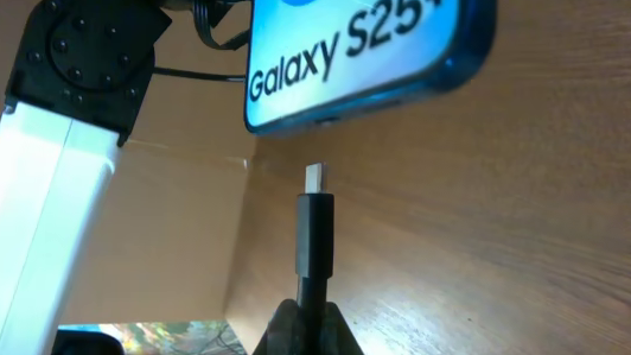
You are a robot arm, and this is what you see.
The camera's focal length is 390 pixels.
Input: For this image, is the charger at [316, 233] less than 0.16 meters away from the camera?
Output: Yep
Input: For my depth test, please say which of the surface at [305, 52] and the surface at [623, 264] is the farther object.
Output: Checking the surface at [305, 52] against the surface at [623, 264], the farther from the camera turns out to be the surface at [623, 264].
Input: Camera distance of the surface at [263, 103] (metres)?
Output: The surface at [263, 103] is at a depth of 0.102 meters.
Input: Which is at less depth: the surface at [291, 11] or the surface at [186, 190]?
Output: From the camera's viewpoint, the closer of the surface at [291, 11] and the surface at [186, 190] is the surface at [291, 11].
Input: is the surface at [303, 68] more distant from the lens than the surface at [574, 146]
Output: Nope
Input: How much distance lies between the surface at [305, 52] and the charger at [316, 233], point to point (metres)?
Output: The real-world distance between the surface at [305, 52] and the charger at [316, 233] is approximately 0.042 meters.
